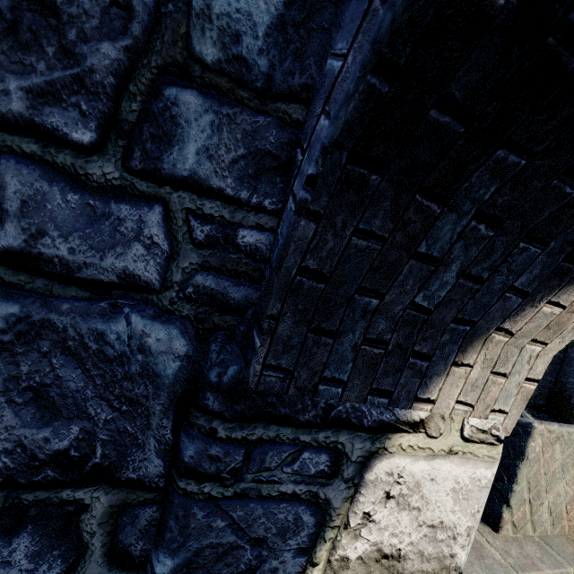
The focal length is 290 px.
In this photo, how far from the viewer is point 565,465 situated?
96.2 inches

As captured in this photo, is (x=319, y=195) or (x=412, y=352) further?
(x=412, y=352)

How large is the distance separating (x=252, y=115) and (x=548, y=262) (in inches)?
42.0

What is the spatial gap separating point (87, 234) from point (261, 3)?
33.4 inches

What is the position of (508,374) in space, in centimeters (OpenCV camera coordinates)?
(93, 37, 120)

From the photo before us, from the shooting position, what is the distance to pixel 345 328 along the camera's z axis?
0.96 meters

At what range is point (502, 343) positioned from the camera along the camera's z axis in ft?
3.77

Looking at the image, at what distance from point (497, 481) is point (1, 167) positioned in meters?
3.61

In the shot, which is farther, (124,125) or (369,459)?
(369,459)

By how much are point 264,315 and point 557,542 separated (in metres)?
3.55

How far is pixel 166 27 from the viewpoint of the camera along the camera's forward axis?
791 millimetres

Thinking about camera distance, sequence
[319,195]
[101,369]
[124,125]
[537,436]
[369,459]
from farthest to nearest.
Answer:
1. [537,436]
2. [369,459]
3. [101,369]
4. [124,125]
5. [319,195]

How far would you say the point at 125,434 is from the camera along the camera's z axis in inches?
36.1

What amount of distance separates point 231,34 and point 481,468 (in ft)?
6.27

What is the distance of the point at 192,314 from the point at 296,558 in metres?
1.00

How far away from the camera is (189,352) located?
0.94 m

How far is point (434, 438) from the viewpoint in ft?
3.87

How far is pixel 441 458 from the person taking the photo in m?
1.21

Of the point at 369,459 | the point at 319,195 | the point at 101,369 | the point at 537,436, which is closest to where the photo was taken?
the point at 319,195

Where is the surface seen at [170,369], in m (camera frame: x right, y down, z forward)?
(-0.38, 0.27, 0.93)

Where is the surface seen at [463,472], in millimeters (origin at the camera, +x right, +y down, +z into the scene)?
(769, 809, 1253)

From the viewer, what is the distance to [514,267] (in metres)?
0.94

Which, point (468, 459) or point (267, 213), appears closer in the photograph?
point (267, 213)
